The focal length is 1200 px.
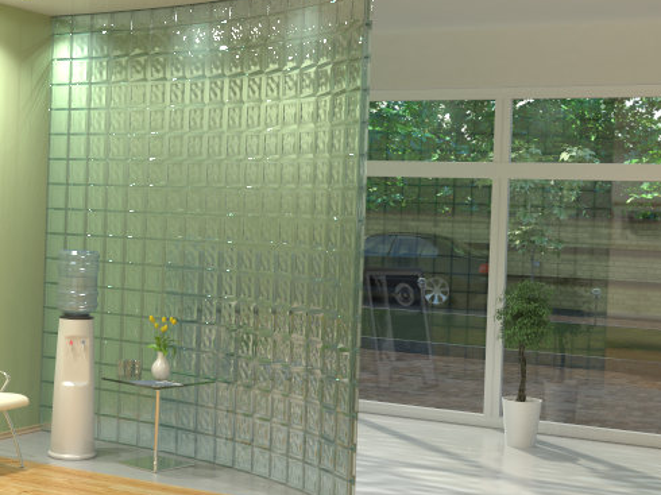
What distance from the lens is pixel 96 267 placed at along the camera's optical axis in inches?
338

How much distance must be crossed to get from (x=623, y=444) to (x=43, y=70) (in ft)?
18.7

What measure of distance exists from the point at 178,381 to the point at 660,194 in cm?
439

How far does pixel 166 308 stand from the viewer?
8.93 m

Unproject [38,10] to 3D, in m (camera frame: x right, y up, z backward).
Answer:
(-2.28, 1.86, -9.17)

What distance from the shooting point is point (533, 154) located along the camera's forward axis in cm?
1059

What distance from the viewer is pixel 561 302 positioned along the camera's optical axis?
1051 cm

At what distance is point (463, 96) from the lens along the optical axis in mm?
10821

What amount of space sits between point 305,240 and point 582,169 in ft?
11.3

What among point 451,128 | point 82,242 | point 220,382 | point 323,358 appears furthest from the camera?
point 451,128

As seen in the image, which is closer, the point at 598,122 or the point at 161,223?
the point at 161,223

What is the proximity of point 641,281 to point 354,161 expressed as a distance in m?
3.83

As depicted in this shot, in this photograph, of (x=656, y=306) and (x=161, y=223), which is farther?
(x=656, y=306)

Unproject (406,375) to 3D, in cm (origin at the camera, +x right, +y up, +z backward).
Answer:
(69, -117, -1110)

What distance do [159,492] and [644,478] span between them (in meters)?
3.59

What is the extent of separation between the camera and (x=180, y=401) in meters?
8.84

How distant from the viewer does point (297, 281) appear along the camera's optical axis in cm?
798

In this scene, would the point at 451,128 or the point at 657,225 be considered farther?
the point at 451,128

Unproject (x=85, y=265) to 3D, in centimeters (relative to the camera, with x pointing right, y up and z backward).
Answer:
(-176, -13, -849)

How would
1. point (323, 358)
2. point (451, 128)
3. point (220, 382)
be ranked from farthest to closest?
point (451, 128)
point (220, 382)
point (323, 358)

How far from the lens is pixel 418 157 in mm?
11026

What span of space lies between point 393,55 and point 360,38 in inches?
145

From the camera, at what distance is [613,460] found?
9.53m
